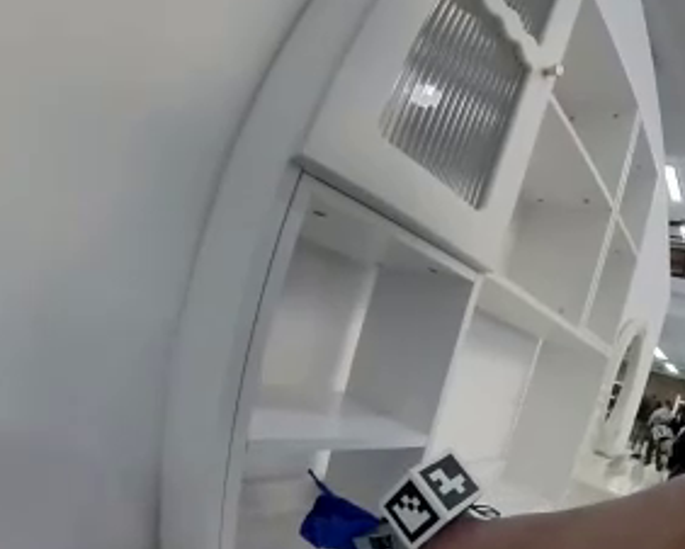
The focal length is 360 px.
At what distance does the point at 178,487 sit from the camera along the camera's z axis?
0.419m

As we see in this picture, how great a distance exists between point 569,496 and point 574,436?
0.667 metres

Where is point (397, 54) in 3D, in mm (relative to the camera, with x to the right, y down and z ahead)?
(39, -216, 359)

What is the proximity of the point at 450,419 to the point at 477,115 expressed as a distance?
68.7cm

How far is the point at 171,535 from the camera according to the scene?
0.437 metres

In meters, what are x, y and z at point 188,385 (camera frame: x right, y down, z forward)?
(-0.182, 0.116, 0.430)

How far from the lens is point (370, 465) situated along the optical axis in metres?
0.542

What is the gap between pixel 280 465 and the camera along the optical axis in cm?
61.8

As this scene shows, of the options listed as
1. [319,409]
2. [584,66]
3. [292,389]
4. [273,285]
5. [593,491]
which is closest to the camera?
[273,285]

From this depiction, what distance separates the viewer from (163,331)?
518 millimetres

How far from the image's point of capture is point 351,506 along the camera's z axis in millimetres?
433

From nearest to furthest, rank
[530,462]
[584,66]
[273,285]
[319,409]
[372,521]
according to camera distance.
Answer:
[273,285] < [372,521] < [319,409] < [584,66] < [530,462]

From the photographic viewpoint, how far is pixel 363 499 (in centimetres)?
53.9

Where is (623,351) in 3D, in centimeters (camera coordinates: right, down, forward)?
(129.4, 29.9, 136.2)

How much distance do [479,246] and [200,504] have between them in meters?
0.431

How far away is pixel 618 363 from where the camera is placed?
1.324 metres

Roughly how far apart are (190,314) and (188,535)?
0.259 m

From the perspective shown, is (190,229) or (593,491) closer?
(190,229)

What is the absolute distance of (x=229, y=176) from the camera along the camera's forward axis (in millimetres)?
495

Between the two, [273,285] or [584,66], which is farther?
[584,66]

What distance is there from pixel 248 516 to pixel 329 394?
0.252 m

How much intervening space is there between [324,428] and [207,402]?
0.138 meters

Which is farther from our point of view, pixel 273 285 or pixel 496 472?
pixel 496 472
